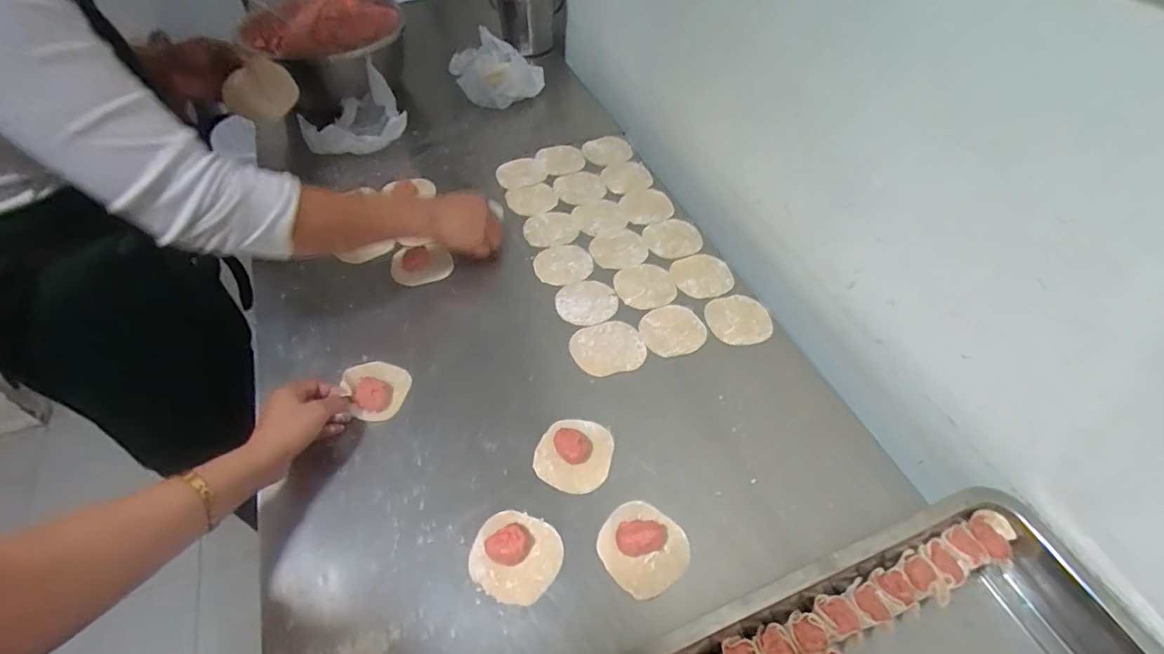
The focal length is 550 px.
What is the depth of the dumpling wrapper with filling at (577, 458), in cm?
57.0
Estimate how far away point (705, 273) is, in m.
0.734
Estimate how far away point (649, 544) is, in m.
0.493
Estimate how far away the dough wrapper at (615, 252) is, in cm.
76.9
